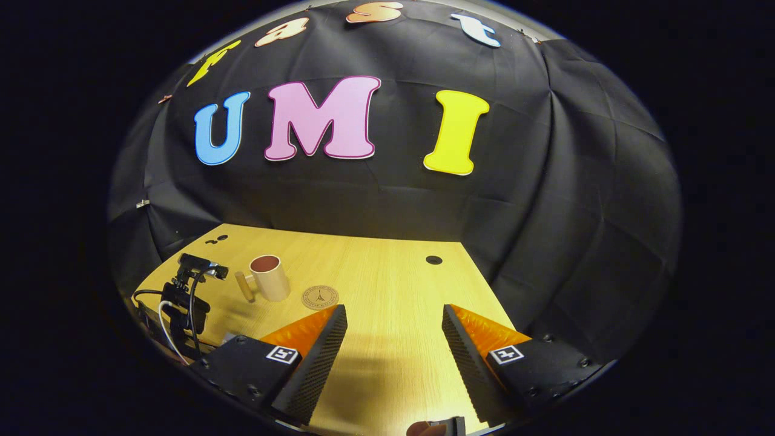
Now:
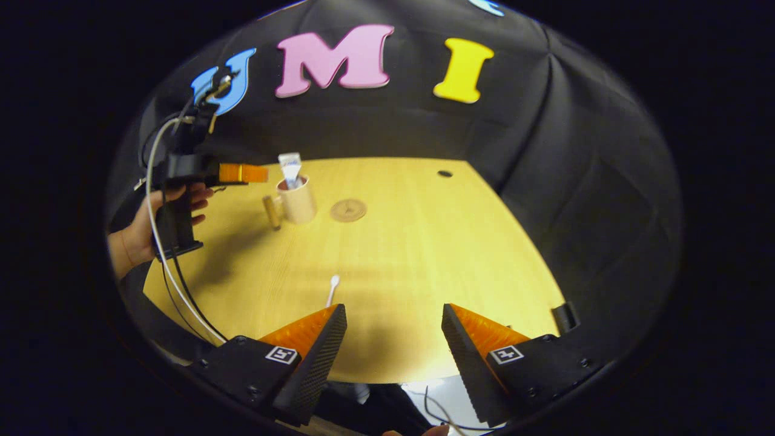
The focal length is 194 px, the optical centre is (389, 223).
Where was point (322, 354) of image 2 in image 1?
on the gripper
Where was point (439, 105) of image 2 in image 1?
[430, 180]
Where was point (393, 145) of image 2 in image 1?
[381, 225]
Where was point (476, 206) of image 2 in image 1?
[460, 301]
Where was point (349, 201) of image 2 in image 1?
[322, 288]
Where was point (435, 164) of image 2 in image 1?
[425, 248]
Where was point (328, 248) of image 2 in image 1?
hidden
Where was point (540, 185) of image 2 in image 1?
[542, 261]
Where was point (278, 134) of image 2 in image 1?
[268, 201]
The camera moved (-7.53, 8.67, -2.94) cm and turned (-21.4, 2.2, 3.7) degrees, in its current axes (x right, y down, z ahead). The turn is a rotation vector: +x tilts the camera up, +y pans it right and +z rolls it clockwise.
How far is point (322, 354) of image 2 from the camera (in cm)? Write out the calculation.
In image 1: it moves with the camera, so can't triangulate
Depth: about 7.9 cm
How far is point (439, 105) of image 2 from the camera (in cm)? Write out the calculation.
In image 1: (430, 180)
Lens distortion: too large to triangulate
Depth: about 50.9 cm
